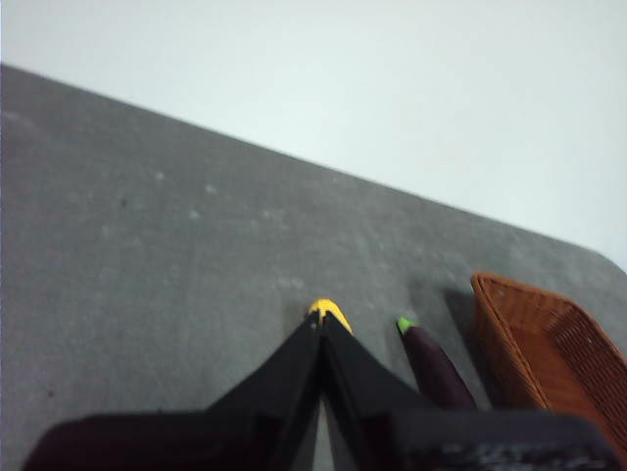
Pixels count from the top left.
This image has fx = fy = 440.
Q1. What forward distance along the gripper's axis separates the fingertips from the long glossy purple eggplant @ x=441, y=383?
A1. About 9.4 inches.

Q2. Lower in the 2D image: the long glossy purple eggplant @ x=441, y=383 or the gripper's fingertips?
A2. The long glossy purple eggplant @ x=441, y=383.

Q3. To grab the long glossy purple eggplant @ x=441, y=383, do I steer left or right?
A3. Right.

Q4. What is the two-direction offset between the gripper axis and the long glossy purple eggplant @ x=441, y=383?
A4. Right: 4.6 inches / down: 8.3 inches.

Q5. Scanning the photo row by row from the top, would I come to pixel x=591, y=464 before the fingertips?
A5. No.

